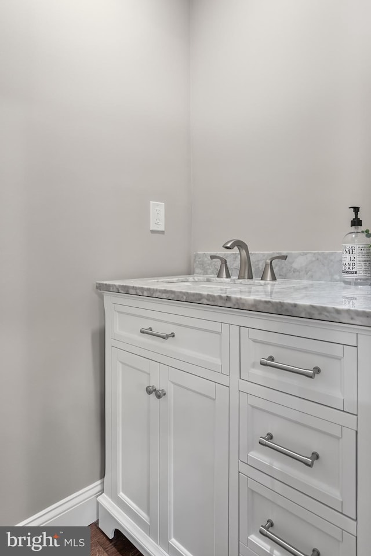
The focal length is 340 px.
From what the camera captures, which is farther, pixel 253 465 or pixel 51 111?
pixel 51 111

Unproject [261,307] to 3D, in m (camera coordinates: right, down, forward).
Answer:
(0.15, 0.06, 0.69)

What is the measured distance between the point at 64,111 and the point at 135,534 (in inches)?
53.6

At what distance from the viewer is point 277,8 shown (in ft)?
4.09

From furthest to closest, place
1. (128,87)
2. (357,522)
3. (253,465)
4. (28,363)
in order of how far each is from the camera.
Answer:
(128,87)
(28,363)
(253,465)
(357,522)

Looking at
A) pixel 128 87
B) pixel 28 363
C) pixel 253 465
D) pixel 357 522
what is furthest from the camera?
pixel 128 87

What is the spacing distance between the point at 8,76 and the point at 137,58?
56 cm

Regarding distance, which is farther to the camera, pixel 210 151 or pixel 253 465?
pixel 210 151

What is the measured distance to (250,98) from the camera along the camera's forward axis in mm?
1360

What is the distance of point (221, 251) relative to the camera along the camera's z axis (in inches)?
59.5

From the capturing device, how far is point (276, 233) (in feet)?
4.21

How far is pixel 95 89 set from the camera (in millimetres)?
1244

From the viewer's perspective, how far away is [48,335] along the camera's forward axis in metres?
1.13

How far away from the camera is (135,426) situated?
1062mm

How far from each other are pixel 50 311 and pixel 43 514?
655 mm

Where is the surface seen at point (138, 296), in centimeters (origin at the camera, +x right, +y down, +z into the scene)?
(-14, 6, 103)

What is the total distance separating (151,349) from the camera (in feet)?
3.27

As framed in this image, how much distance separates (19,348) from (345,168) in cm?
116

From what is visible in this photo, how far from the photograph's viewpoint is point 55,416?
3.78ft

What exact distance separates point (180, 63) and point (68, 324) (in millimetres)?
1254

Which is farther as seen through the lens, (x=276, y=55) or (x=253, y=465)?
(x=276, y=55)

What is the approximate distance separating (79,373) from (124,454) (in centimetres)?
31

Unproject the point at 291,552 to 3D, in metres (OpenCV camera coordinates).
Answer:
(0.20, 0.53, 0.66)
